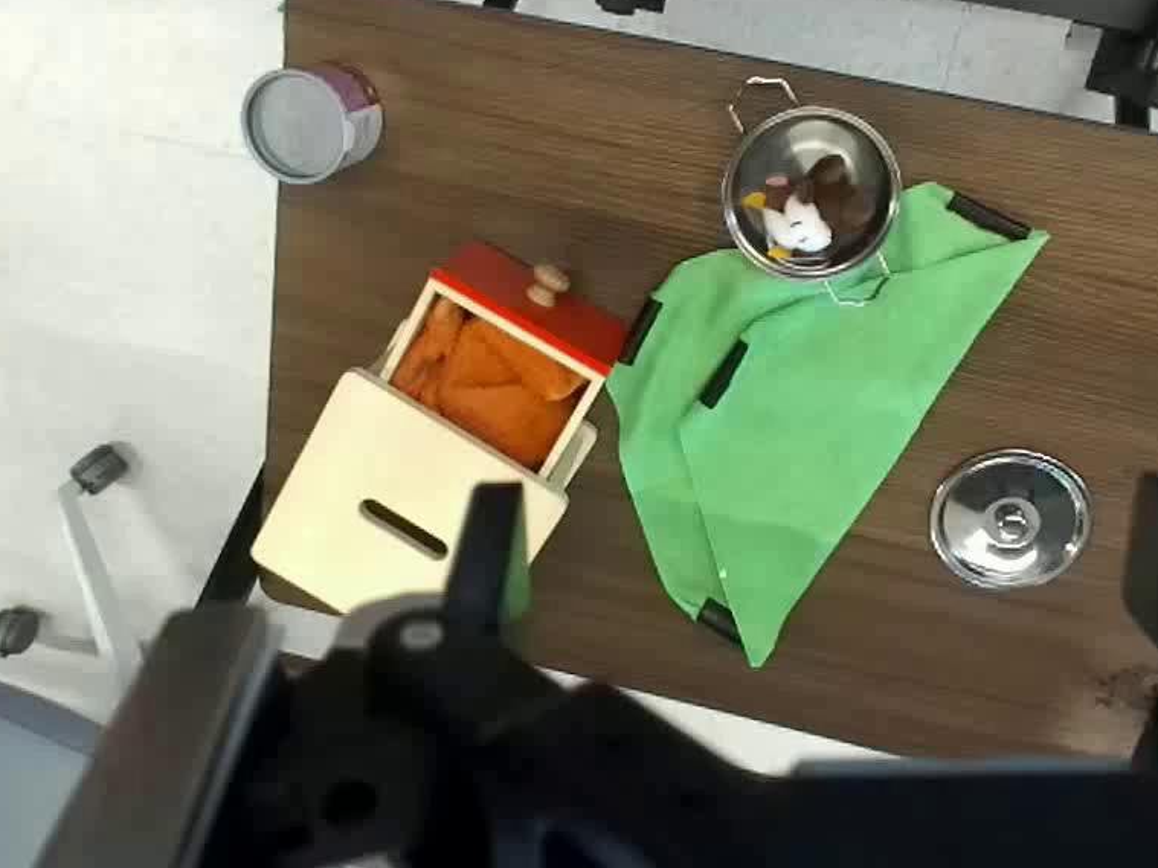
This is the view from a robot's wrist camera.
Jaw opening for the metal lid seen at (1010, 517) (centimeters)? Number only.
9.8
Estimate the real-world distance between the green cloth seen at (797, 409) and the box seen at (362, 476). (in centimeters) Number only.
26.9
